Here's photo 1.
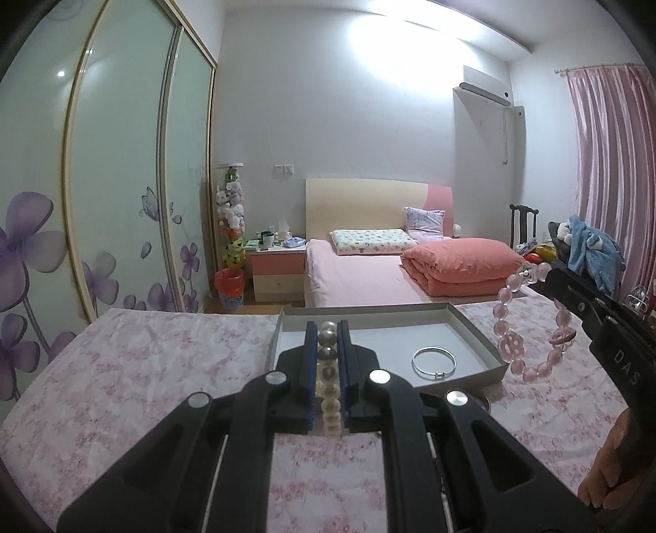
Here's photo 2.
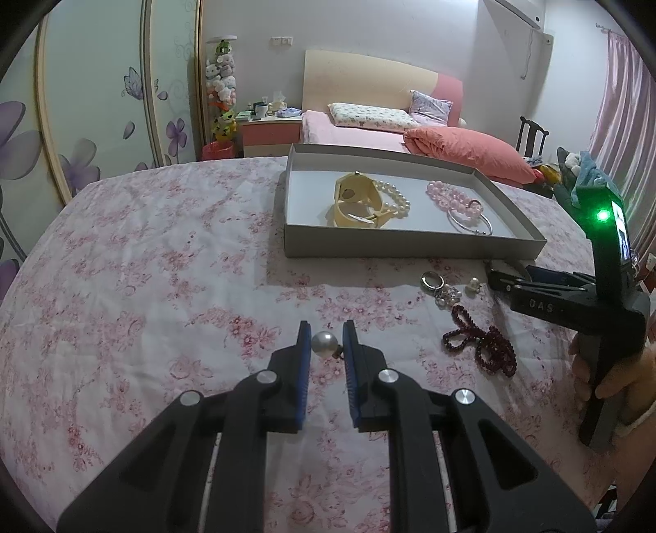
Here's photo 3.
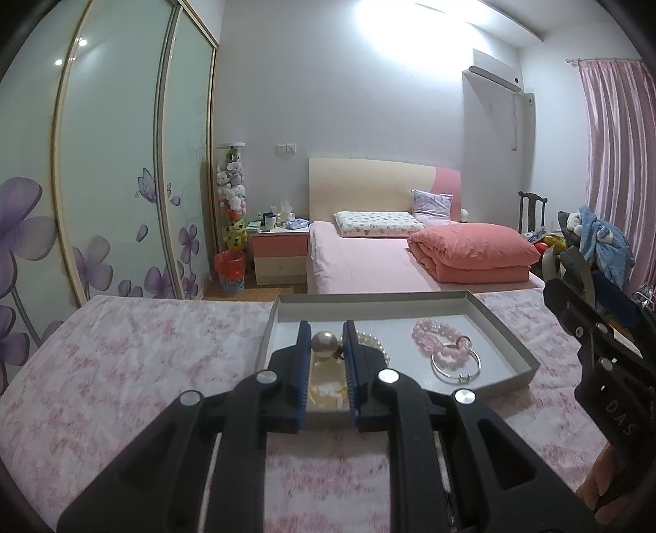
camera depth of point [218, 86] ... 5 feet
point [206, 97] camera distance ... 5 feet
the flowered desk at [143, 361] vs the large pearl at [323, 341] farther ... the flowered desk
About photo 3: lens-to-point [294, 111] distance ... 6 feet
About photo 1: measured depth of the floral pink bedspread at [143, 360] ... 1 foot
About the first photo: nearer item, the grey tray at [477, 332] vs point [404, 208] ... the grey tray at [477, 332]
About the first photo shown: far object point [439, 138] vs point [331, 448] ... point [439, 138]
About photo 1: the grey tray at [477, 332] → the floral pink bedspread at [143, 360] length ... 2 feet
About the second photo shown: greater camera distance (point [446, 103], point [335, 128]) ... point [446, 103]
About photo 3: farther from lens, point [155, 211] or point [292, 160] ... point [292, 160]
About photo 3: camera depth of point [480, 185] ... 7 feet
